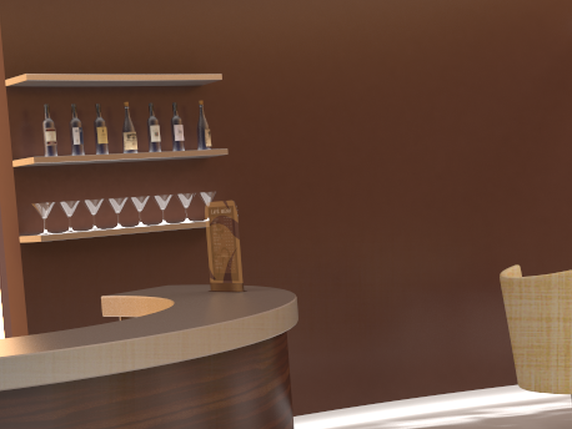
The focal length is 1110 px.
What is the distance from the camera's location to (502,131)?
7658 millimetres

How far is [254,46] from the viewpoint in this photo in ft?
23.1

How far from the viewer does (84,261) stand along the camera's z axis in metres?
6.37

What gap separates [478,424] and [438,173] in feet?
5.60

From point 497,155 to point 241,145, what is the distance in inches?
72.9

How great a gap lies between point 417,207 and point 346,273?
68 cm

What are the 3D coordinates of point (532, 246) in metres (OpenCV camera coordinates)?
(1.70, 0.22, 7.71)

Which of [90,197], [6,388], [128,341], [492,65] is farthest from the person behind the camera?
[492,65]

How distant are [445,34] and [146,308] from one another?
341 centimetres

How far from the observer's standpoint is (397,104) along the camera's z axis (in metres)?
7.44

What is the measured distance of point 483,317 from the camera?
7.61m

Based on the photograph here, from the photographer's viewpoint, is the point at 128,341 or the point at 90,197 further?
the point at 90,197

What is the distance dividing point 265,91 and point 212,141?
19.4 inches

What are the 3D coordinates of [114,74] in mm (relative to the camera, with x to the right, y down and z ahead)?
(-1010, -824, 6531)

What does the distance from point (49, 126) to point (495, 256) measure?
324 centimetres

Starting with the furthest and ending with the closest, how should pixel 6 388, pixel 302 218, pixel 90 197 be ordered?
pixel 302 218 > pixel 90 197 > pixel 6 388

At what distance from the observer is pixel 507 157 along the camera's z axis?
7666 mm

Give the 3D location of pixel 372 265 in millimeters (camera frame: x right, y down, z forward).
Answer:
(574, 337, 7353)

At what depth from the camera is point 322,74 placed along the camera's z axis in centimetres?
724

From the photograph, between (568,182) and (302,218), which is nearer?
(302,218)

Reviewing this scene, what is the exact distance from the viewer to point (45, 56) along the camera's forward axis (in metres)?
6.27

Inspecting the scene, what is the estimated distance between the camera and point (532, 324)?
5978 millimetres

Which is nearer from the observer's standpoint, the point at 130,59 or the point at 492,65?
the point at 130,59
